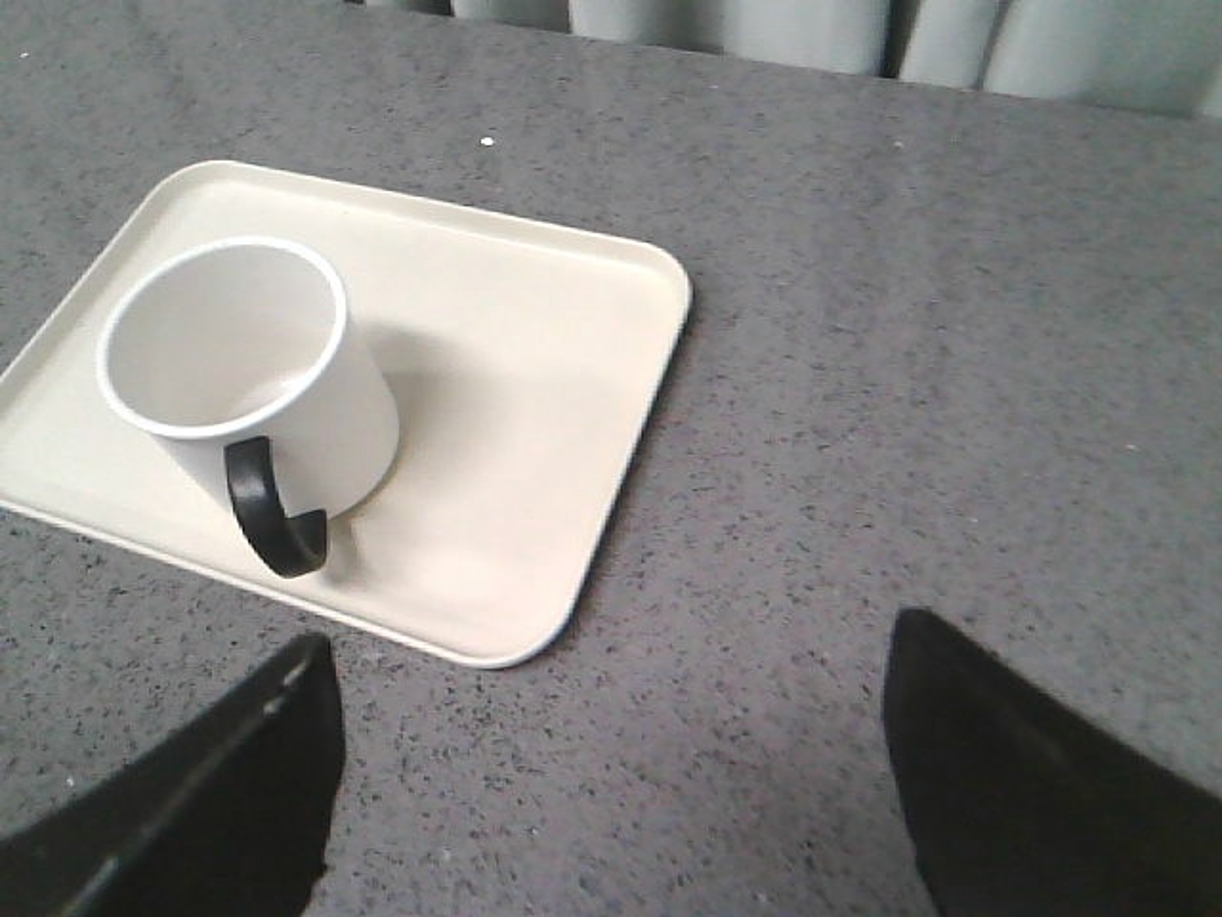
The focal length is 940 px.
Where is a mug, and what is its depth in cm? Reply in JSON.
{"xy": [235, 358], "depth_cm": 41.6}
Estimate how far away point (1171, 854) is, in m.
0.065
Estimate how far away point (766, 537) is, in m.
0.380
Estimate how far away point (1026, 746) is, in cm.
8.2
